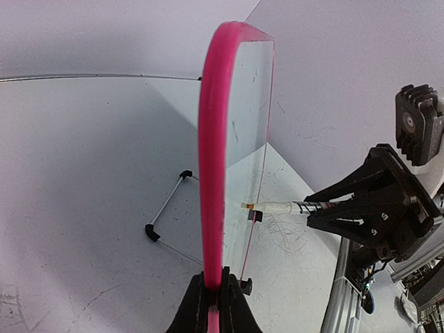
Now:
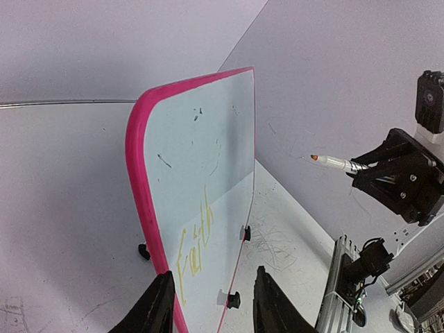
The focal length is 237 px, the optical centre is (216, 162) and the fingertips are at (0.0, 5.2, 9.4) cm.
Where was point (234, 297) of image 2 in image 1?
[246, 283]
